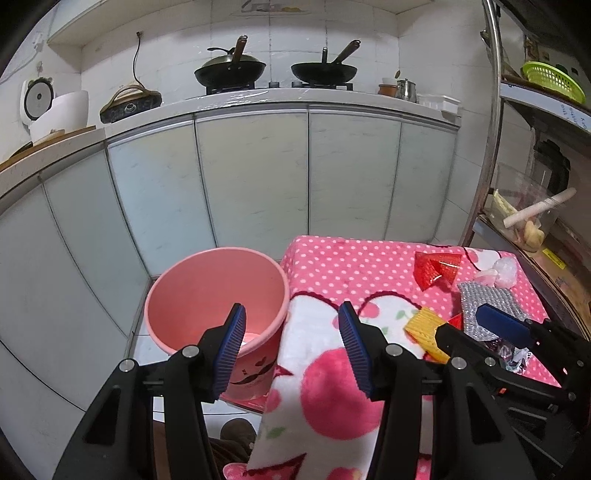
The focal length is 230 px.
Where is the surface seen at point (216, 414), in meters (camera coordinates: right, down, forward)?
(-0.232, 0.496, 0.526)

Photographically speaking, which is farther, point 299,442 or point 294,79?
point 294,79

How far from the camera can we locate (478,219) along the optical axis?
470mm

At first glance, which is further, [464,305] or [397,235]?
[397,235]

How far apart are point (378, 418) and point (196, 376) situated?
200 mm

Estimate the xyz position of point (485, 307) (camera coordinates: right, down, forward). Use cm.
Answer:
(14.4, 4.3, 12.1)

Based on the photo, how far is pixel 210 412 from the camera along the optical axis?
0.528 metres

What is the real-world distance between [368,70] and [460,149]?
0.748 m

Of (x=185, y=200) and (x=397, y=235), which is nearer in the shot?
(x=185, y=200)

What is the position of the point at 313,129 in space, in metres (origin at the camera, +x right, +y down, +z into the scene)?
(0.070, -0.429, 0.723)

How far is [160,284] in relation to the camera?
0.323m

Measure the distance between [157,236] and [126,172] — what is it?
30.4 centimetres

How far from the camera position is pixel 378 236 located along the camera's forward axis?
1.068 m

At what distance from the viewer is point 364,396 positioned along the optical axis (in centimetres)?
19.2

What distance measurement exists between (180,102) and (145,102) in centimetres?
20.0

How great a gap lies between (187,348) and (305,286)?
0.814 feet

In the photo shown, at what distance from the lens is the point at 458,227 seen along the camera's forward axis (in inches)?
37.37

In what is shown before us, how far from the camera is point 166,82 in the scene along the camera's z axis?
34.26 inches

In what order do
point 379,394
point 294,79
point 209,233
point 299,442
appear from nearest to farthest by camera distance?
point 379,394 < point 299,442 < point 209,233 < point 294,79

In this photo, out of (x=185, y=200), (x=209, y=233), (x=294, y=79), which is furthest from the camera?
(x=294, y=79)

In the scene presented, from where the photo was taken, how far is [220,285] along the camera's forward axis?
42.0 cm

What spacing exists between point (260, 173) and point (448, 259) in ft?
2.229

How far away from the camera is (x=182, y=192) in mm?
761
